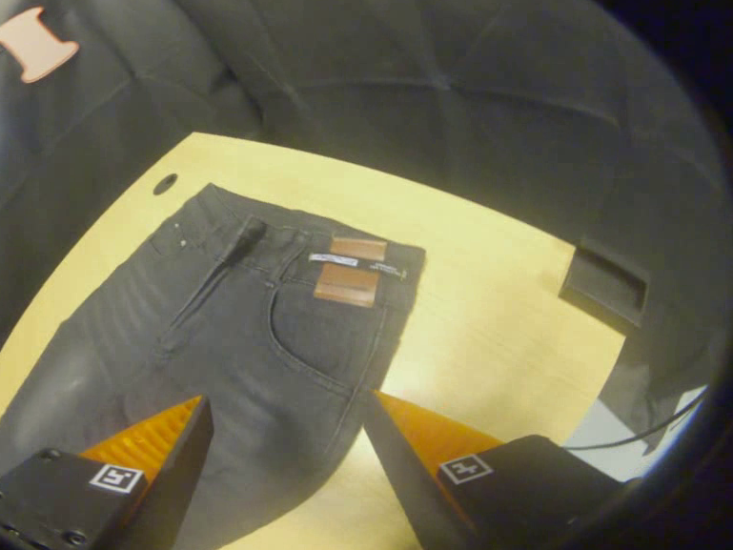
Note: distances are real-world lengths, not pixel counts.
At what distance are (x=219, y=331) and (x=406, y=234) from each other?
7.12 inches

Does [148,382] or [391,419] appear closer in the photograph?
[391,419]

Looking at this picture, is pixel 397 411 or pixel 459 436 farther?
pixel 397 411

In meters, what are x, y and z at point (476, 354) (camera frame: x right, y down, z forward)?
(0.079, 0.061, 0.199)

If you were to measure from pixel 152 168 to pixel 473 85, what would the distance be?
25.41 inches

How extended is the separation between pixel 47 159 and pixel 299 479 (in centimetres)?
81.6

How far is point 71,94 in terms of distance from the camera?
12.31 inches

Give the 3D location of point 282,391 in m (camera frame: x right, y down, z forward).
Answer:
(-0.049, 0.084, 0.176)

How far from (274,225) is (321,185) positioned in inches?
3.89

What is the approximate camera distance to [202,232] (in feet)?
0.978

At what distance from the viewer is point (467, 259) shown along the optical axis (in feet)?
0.793

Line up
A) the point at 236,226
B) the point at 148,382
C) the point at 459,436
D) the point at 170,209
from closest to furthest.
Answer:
the point at 459,436 < the point at 148,382 < the point at 236,226 < the point at 170,209

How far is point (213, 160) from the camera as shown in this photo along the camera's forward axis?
42.5cm

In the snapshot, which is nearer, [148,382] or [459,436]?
[459,436]

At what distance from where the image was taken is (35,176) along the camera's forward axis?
33.8 centimetres

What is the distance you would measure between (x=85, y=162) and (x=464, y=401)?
0.849 m

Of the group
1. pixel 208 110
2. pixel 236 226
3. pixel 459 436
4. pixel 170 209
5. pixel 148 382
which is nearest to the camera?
pixel 459 436

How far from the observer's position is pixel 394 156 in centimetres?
62.0

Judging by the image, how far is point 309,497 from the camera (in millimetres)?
144

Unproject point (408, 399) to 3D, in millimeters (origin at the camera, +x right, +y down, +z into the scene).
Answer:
(32, 93, 189)

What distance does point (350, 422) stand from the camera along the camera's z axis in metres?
0.165

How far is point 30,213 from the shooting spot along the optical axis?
1.196 feet

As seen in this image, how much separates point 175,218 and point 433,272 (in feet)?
1.046
